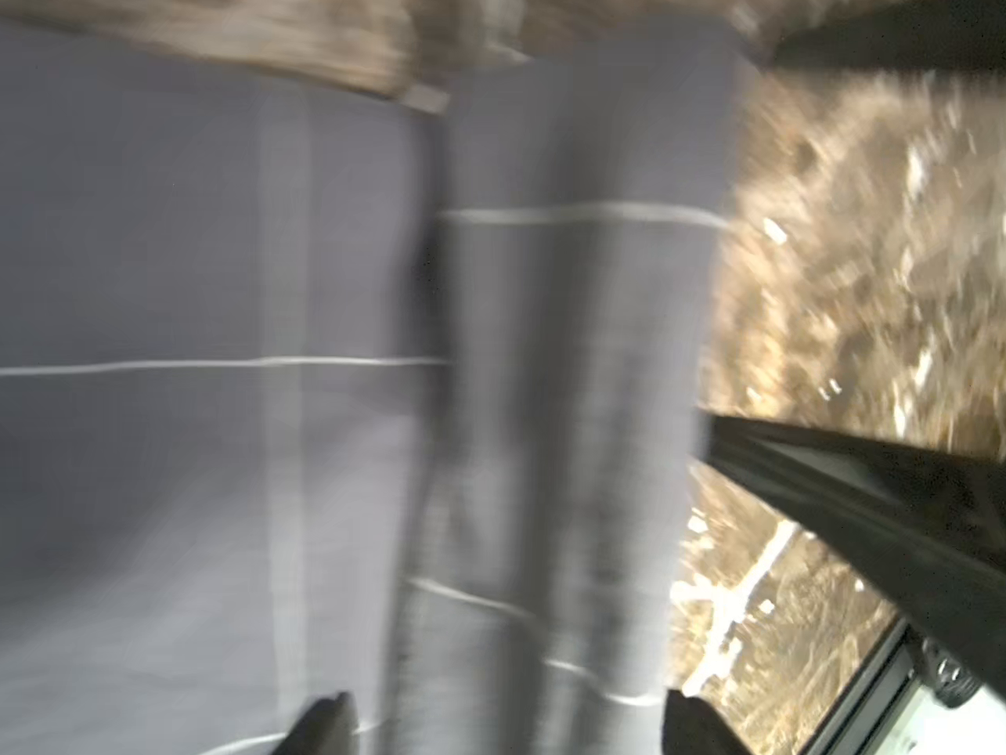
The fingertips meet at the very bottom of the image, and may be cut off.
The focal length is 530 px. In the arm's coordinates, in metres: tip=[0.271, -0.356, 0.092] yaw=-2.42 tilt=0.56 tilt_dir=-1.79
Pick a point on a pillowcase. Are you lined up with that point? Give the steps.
Pillowcase: pixel (56, 371)
Going straight down, the gripper lands at: (407, 571)
Error right in the image ≈ -0.076 m
Error up in the image ≈ 0.057 m
Image right, in the arm's axes = (cos(yaw), sin(yaw)) = (cos(-2.42), sin(-2.42)) = (-0.751, -0.661)
Image up, in the arm's axes = (-sin(yaw), cos(yaw)) = (0.661, -0.751)
Move = error right · image right + error up · image up = -0.076 · (-0.751, -0.661) + 0.057 · (0.661, -0.751) = (0.095, 0.007) m
Target = tip + move = (0.271, -0.356) + (0.095, 0.007) = (0.366, -0.349) m
Distance to move = √(0.095² + 0.007²) = 0.095 m
Lined up (within 0.02 m)? 0.095 ≥ 0.02, so no
